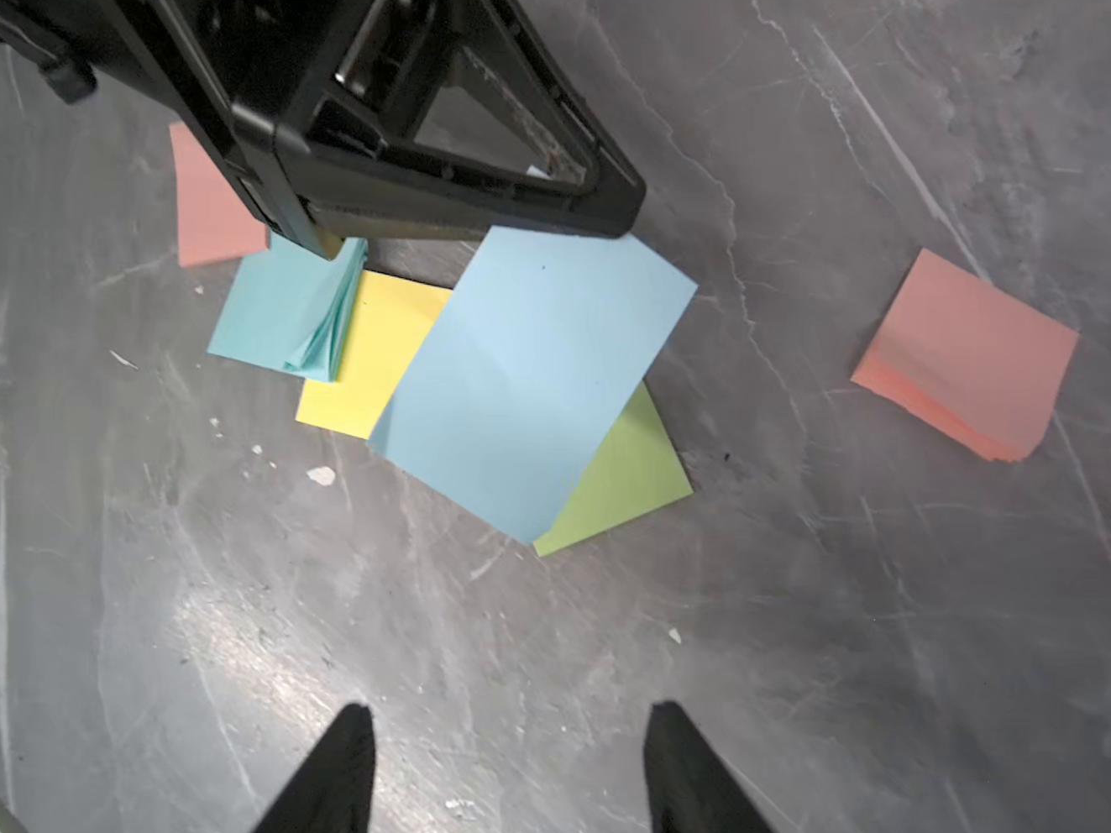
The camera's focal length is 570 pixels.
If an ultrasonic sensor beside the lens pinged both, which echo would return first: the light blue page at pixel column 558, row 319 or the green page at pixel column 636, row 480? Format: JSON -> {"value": "the light blue page"}
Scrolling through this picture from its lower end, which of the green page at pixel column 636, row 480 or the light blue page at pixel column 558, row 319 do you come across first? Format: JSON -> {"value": "the green page"}
